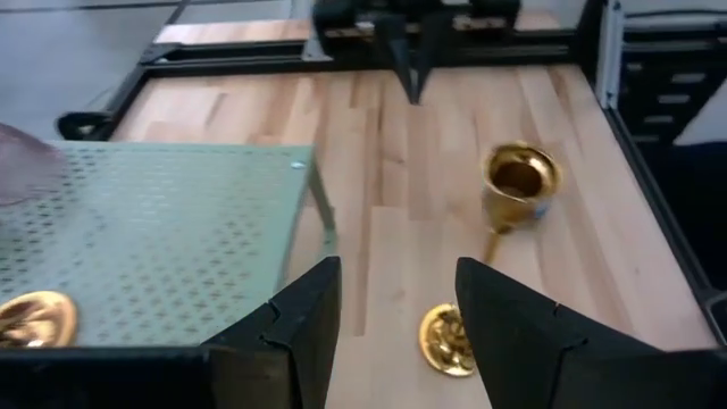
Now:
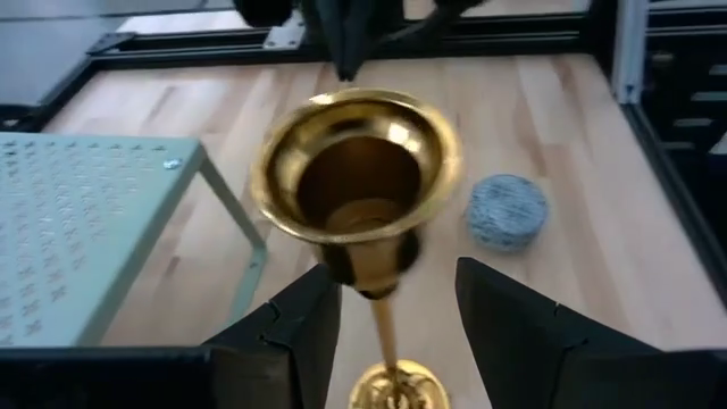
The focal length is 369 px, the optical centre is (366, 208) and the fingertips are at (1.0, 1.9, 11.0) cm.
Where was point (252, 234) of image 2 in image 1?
[327, 217]
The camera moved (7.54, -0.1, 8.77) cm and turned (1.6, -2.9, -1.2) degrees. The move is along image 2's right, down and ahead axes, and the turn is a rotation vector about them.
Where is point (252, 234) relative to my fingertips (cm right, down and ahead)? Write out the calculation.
In image 1: (327, 217)
Lens distortion: small
Without the rotation = (327, 217) rotated by (-1.6, 2.9, 1.2) degrees = (345, 227)
Shift in x = 345 - 252 = 93 px
Pixels from centre = 345 - 366 = -21 px
Depth = (focal length × move right - pixels from centre × move ahead) / shift = (369 × 7.54 - (-21) × 8.77) / 93 = (2782.26 - (-184.17)) / 93 = 2966.43 / 93 = 31.9 cm
Right of the camera = (x - centre x) × depth / focal length = (252 - 366) × 31.9 / 369 = -9.9 cm
Down from the camera = (y - centre y) × depth / focal length = (234 - 208) × 31.9 / 369 = 2.2 cm
From the fingertips = (right, down, depth) - fingertips = (-9.9, 2.2, 31.9) - (1.0, 1.9, 11.0) = (-10.9, 0.3, 20.9) cm
If I closed now, would that point be between the fingertips? no
